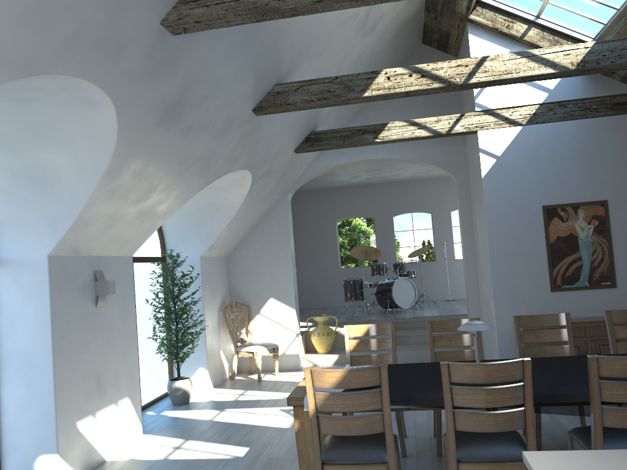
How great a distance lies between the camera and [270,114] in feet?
18.5

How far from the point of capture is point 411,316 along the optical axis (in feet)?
32.4

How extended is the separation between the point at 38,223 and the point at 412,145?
5485 mm

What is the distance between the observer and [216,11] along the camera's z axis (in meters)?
3.20

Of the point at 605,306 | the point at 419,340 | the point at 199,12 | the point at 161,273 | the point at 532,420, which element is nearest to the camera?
the point at 532,420

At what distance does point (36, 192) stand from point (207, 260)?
3.63 meters

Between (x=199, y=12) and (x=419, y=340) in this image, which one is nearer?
(x=199, y=12)

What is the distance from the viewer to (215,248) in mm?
7647

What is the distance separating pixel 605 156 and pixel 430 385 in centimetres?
449

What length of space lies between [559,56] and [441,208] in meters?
8.43

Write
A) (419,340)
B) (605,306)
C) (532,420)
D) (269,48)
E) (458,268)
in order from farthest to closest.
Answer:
(458,268)
(419,340)
(605,306)
(269,48)
(532,420)

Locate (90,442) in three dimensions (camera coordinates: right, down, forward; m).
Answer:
(-1.88, 1.75, 4.58)

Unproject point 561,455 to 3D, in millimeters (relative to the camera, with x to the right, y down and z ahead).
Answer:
(831, 739, 1822)

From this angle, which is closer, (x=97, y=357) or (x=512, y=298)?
(x=97, y=357)

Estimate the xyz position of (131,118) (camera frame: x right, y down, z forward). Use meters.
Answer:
(-1.26, -0.81, 3.77)

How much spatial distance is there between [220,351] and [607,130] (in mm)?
5839

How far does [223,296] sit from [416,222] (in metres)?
6.51

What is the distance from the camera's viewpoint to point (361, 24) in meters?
5.77

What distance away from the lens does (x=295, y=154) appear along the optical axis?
7.34 meters

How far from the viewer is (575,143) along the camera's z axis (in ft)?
21.5

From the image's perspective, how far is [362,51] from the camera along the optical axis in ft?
21.1

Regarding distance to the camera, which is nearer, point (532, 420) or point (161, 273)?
point (532, 420)

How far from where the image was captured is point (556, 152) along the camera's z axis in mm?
6598
